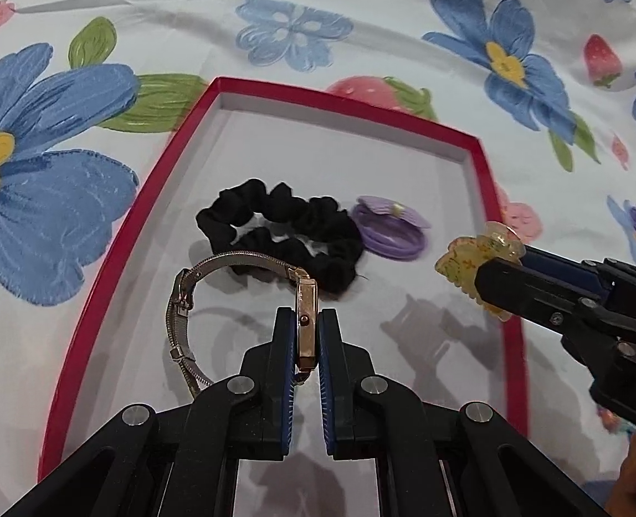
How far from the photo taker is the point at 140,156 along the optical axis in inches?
7.40

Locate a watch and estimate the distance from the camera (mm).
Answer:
(305, 322), 113 mm

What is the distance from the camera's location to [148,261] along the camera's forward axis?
16.1 cm

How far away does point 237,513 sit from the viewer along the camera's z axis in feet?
0.39

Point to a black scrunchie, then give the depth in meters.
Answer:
(282,239), 0.186 meters

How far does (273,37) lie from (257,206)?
7.68 inches

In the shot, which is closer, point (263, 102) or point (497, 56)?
point (263, 102)

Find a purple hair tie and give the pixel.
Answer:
(390,231)

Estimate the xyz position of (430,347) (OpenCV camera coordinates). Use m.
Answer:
(0.062, 0.050, 0.177)

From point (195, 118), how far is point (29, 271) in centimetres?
14.4

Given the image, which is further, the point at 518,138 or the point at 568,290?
the point at 518,138

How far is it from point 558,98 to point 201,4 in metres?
0.51

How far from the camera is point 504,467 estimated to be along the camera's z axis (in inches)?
2.25

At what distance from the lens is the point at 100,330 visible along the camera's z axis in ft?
0.44

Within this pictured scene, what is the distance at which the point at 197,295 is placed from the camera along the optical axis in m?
0.17

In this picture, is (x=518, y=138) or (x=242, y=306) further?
(x=518, y=138)

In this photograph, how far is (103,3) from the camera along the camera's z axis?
21.9cm

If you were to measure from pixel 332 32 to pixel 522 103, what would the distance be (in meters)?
0.25

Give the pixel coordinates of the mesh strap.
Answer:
(188, 306)

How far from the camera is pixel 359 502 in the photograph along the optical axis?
0.13 m

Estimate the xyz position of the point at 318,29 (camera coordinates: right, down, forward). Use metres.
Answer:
(0.002, -0.219, 0.276)

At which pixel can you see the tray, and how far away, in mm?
(99, 311), 134 mm
